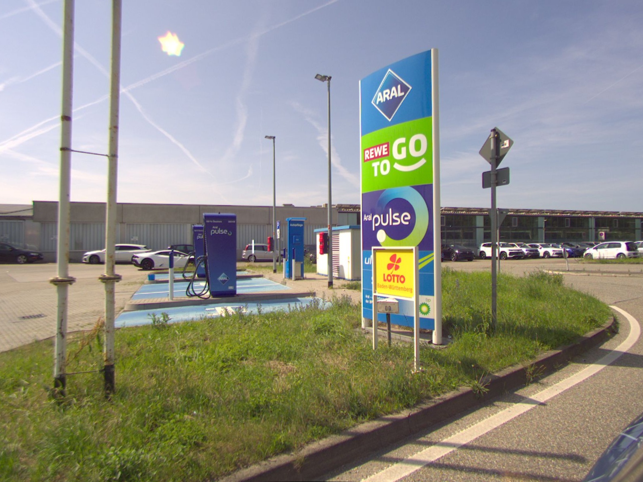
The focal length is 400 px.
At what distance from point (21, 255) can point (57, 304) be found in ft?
68.2

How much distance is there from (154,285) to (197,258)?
624cm

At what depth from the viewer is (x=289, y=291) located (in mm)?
11204

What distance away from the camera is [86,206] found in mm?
30820

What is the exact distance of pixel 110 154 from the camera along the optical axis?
3.39 m

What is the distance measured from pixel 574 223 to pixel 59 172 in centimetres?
5718

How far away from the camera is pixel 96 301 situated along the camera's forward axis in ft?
38.2

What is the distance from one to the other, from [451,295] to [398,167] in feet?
13.6

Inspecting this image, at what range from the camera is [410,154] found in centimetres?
555

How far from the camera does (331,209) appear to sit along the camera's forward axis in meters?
12.0

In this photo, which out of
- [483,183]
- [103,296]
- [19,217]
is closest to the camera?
[483,183]

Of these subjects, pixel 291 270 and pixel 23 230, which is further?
pixel 23 230

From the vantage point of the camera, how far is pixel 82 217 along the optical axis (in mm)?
30739

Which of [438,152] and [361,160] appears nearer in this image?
[438,152]

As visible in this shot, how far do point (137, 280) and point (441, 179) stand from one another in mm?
15411

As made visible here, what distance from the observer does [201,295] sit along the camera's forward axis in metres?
10.9

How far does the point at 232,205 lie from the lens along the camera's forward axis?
3432cm

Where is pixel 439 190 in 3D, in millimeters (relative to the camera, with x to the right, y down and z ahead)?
(1573, -642, 5345)

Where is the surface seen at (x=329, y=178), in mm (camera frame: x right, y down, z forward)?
(238, -1804, 11948)

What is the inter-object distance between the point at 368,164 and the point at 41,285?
15.6 metres

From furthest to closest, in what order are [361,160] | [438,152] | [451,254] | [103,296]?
[451,254] > [103,296] > [361,160] > [438,152]

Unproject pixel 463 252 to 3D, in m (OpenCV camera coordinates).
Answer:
(12.50, 0.97, 35.58)

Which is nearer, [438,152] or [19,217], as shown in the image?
[438,152]
